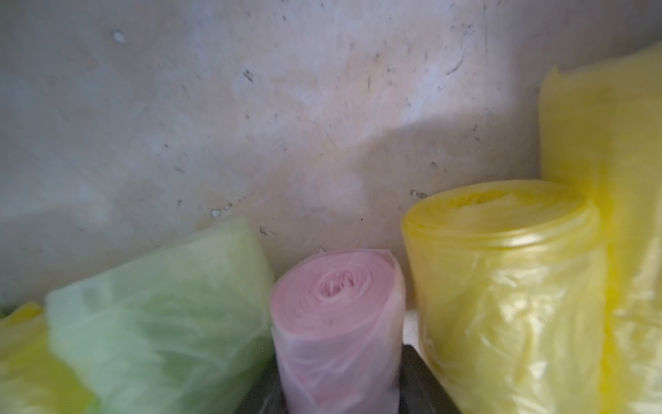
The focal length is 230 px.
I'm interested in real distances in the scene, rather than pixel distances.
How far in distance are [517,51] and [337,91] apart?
6.3 cm

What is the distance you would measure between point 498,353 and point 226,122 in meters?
0.110

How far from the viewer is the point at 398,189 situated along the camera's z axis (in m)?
0.093

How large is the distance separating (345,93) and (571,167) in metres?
0.071

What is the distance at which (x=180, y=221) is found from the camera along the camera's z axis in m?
0.097

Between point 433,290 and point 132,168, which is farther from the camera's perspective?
point 132,168

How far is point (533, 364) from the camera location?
0.202 feet

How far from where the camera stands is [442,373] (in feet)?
0.242

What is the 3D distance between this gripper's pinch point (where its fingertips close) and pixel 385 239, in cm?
4.7

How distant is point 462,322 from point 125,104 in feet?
0.427

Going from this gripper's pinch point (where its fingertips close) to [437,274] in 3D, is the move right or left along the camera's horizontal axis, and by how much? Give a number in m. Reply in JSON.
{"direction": "right", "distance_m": 0.027}

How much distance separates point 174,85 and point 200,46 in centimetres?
1.6

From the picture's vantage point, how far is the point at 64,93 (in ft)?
0.273

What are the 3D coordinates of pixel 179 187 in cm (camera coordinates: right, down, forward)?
(-6.4, -1.2, 9.3)

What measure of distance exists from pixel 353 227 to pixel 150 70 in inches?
3.57

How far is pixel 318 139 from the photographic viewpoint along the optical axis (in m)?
0.088

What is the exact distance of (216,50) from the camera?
0.261ft

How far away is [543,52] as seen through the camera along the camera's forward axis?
80mm

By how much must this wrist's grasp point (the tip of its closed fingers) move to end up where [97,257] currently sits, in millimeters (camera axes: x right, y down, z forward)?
(-105, -35, 6)

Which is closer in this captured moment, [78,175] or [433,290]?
[433,290]

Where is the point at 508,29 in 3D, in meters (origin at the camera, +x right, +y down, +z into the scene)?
(0.057, -0.060, 0.078)

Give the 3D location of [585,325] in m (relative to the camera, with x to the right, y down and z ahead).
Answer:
(0.064, 0.026, 0.060)

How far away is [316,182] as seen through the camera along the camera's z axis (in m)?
0.092
